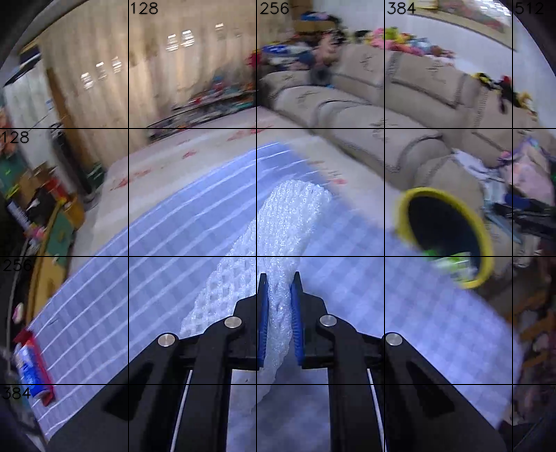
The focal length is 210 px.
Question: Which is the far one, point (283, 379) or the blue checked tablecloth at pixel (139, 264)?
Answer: The blue checked tablecloth at pixel (139, 264).

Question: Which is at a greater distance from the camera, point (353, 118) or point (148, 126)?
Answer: Point (148, 126).

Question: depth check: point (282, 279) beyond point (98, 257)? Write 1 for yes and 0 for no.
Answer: 0

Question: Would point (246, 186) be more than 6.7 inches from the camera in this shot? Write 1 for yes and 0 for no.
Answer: 1

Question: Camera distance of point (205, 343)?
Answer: 2.5 inches.

